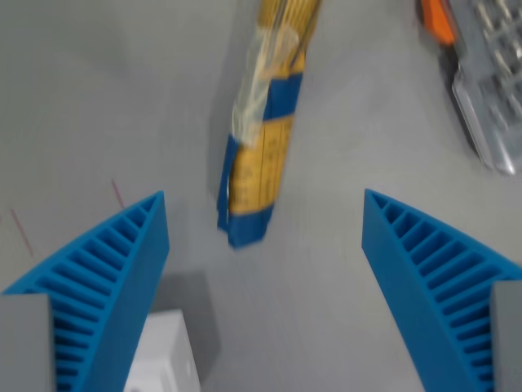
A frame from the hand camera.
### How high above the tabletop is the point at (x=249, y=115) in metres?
It's 0.036 m up.

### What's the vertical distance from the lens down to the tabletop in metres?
The camera is at 0.282 m.

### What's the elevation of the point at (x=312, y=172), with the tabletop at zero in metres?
It's 0.000 m up.

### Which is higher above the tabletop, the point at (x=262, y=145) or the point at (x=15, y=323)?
The point at (x=15, y=323) is higher.

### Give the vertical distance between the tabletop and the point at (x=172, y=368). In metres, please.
Its height is 0.045 m.

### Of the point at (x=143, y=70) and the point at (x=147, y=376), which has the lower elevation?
The point at (x=143, y=70) is lower.

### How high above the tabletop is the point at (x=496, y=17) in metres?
Its height is 0.018 m.

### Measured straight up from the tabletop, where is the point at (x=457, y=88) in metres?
Its height is 0.016 m.

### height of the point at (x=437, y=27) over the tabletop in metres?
It's 0.019 m up.

